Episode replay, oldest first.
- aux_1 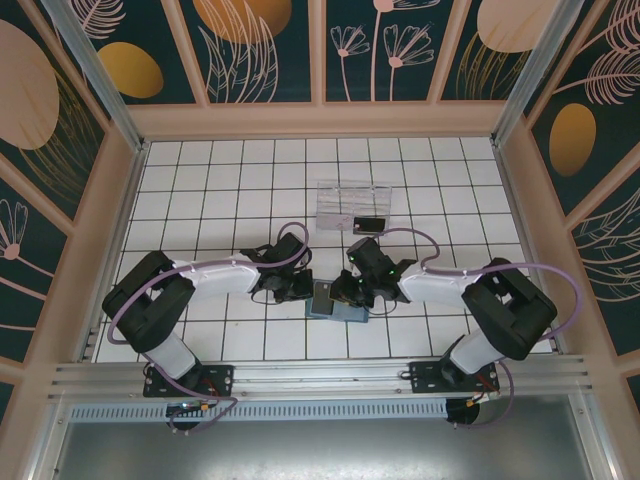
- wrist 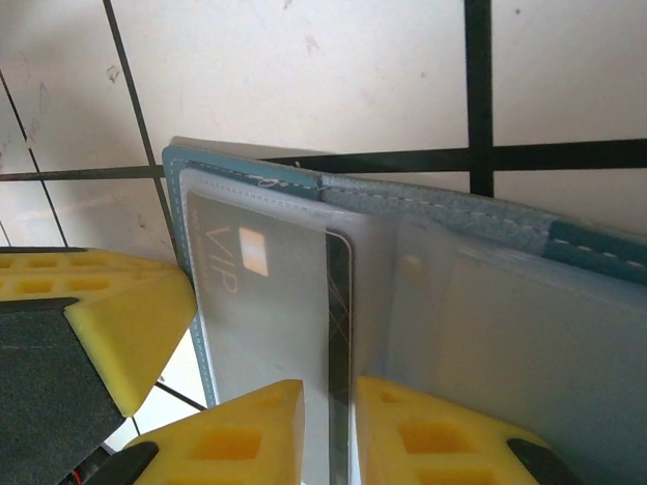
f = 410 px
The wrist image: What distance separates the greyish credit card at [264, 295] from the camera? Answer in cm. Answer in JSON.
{"result_cm": 9.9}
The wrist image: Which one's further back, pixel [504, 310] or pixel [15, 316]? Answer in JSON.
{"result": "pixel [15, 316]"}
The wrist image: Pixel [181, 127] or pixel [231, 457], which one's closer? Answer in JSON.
{"result": "pixel [231, 457]"}
